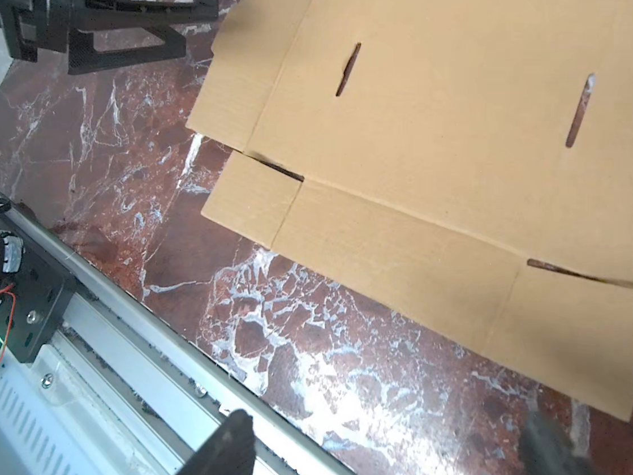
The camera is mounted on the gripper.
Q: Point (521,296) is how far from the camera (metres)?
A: Approx. 0.169 m.
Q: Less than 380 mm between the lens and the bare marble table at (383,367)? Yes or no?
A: Yes.
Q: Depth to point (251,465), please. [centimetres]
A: Approx. 10.0 cm.
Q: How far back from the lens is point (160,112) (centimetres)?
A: Approx. 35.7 cm.
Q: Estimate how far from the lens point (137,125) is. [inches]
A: Approx. 14.5 in.
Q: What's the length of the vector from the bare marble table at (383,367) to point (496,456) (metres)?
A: Approx. 0.063 m.
